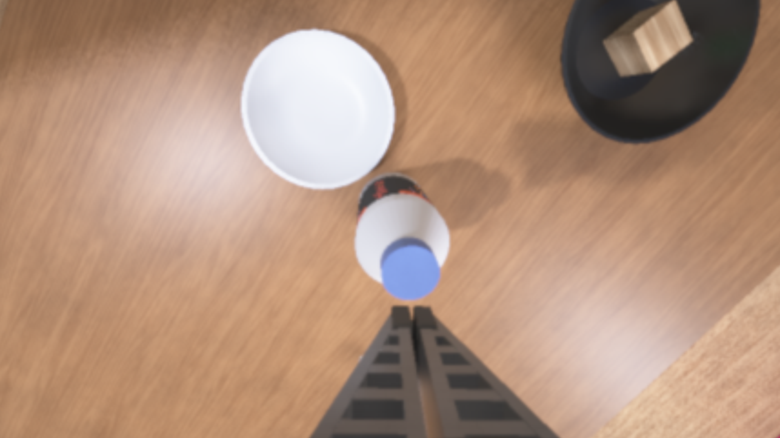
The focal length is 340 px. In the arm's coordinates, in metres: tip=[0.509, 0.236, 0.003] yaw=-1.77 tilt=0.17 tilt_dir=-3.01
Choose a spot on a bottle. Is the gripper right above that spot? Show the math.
Bottle: pixel (400, 228)
Spot straight below the gripper: (396, 266)
Gap right in the picture ~ 0.004 m
Gap up in the picture ~ 0.013 m
Picture right, in the arm's axes = (cos(yaw), sin(yaw)) = (cos(-1.77), sin(-1.77)) = (-0.198, -0.980)
Picture up, in the arm's axes = (-sin(yaw), cos(yaw)) = (0.980, -0.198)
Move = gap right * picture right + gap up * picture up = 0.004 * (-0.198, -0.980) + 0.013 * (0.980, -0.198) = (0.012, -0.006) m
Target = tip + move = (0.509, 0.236) + (0.012, -0.006) = (0.521, 0.230) m
Distance to move = sqrt(0.012**2 + (-0.006)**2) = 0.013 m
Lined up (within 0.02 m)? 0.013 < 0.02, so yes
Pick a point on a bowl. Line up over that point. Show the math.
Bowl: pixel (317, 109)
Spot straight below the gripper: (396, 266)
Gap right in the picture ~ -0.052 m
Gap up in the picture ~ 0.072 m
Picture right, in the arm's axes = (cos(yaw), sin(yaw)) = (cos(-1.77), sin(-1.77)) = (-0.198, -0.980)
Picture up, in the arm's axes = (-sin(yaw), cos(yaw)) = (0.980, -0.198)
Move = gap right * picture right + gap up * picture up = -0.052 * (-0.198, -0.980) + 0.072 * (0.980, -0.198) = (0.081, 0.037) m
Target = tip + move = (0.509, 0.236) + (0.081, 0.037) = (0.590, 0.273) m
Distance to move = sqrt(0.081**2 + 0.037**2) = 0.089 m
Lined up to begin with (within 0.02 m)? 0.089 >= 0.02, so no
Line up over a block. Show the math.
Block: pixel (648, 39)
Spot straight below the gripper: (396, 266)
Gap right in the picture ~ 0.175 m
Gap up in the picture ~ 0.123 m
Picture right, in the arm's axes = (cos(yaw), sin(yaw)) = (cos(-1.77), sin(-1.77)) = (-0.198, -0.980)
Picture up, in the arm's axes = (-sin(yaw), cos(yaw)) = (0.980, -0.198)
Move = gap right * picture right + gap up * picture up = 0.175 * (-0.198, -0.980) + 0.123 * (0.980, -0.198) = (0.086, -0.196) m
Target = tip + move = (0.509, 0.236) + (0.086, -0.196) = (0.595, 0.040) m
Distance to move = sqrt(0.086**2 + (-0.196)**2) = 0.214 m
Lined up to begin with (within 0.02 m)? 0.214 >= 0.02, so no
